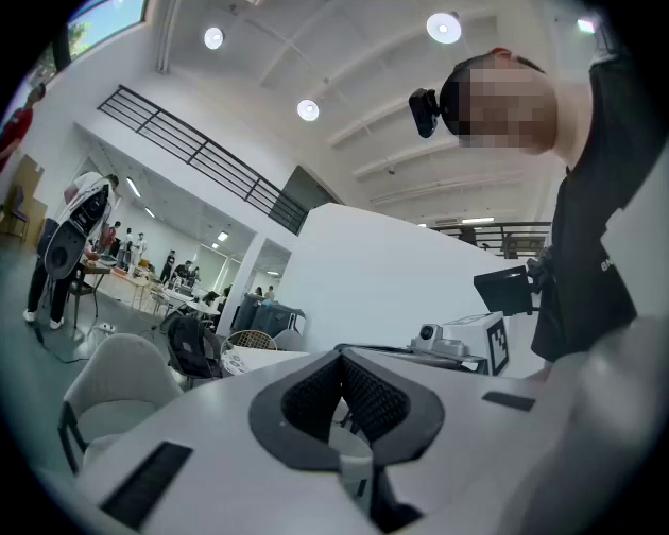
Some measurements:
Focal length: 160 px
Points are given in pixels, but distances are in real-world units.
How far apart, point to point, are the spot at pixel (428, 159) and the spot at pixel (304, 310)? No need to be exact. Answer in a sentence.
Measured in 3D, the distance from the spot at pixel (428, 159) to the spot at pixel (304, 310) is 500 cm.
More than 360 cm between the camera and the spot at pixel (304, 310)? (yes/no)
no
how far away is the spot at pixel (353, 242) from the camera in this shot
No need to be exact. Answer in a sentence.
In camera coordinates, the spot at pixel (353, 242) has a depth of 254 cm.
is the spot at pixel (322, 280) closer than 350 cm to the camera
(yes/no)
yes
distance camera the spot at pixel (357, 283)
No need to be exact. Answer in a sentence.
From the lens, the spot at pixel (357, 283) is about 214 cm away.
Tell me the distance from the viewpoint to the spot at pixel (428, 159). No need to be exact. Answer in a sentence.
The z-distance from the camera to the spot at pixel (428, 159) is 361 cm.
